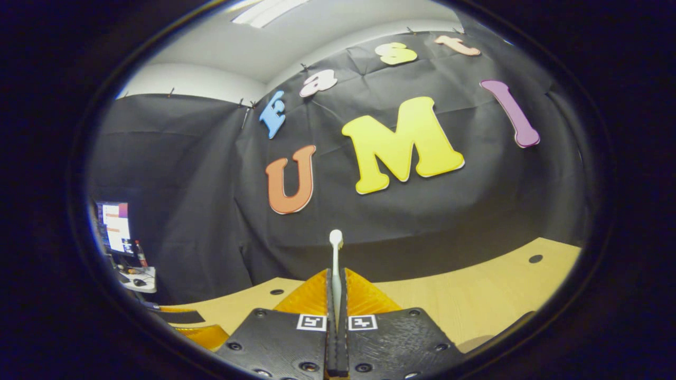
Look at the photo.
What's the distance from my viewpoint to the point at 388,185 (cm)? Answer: 49.6 centimetres
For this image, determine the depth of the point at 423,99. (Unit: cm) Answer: 45.0 centimetres
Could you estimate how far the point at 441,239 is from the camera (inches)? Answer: 15.6 inches
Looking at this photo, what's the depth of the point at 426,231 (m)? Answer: 0.418 metres
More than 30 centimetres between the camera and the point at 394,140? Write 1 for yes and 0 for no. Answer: 1
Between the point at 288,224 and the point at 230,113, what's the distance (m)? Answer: 1.170 metres
